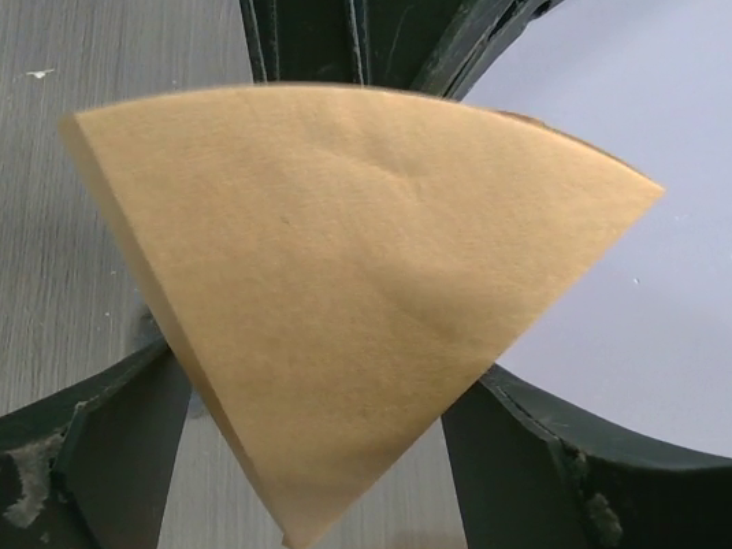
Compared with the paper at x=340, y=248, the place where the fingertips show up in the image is lower.
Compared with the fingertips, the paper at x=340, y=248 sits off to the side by 0.6 centimetres to the right.
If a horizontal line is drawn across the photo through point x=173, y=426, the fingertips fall above it.
